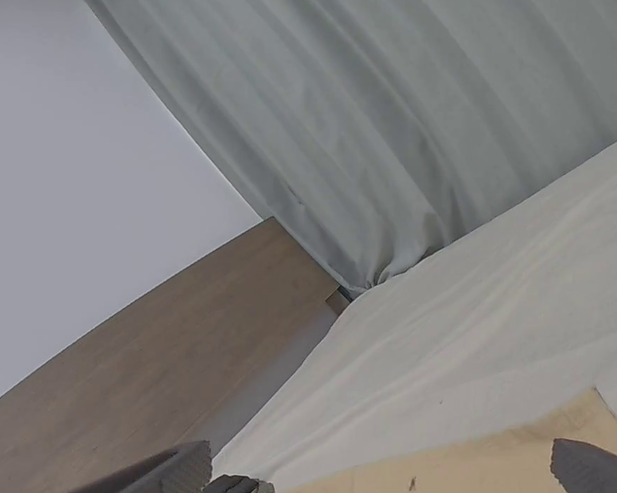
Prompt: What's the depth to the point at (602, 323)?
1. 0.265 metres 2. 0.121 metres 3. 0.055 metres
Response: 1.

Prompt: What's the depth to the point at (435, 242)?
1. 1.107 metres 2. 0.539 metres
Response: 1.

Prompt: What's the depth to the point at (445, 170)?
1. 1.550 metres 2. 0.679 metres 3. 1.026 metres 4. 2.340 metres
Response: 3.

Prompt: What's the depth to the point at (496, 208)?
1. 0.952 metres 2. 2.053 metres 3. 0.441 metres
Response: 1.

Prompt: What's the depth to the point at (252, 423)?
1. 0.896 metres 2. 1.836 metres
Response: 1.

Prompt: What's the depth to the point at (562, 277)?
1. 0.254 metres 2. 0.165 metres 3. 0.392 metres
Response: 3.

Prompt: Quick one: depth of the point at (224, 103)?
1. 4.262 metres 2. 7.523 metres 3. 1.368 metres 4. 2.415 metres
Response: 3.

